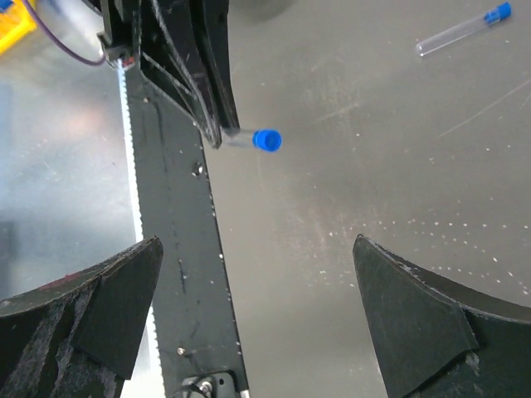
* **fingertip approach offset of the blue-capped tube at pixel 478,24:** 0.261 metres
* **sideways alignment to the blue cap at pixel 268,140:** right by 0.006 metres
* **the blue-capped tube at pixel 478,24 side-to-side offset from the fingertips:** right by 0.217 metres
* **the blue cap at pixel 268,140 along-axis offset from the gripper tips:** 0.069 metres
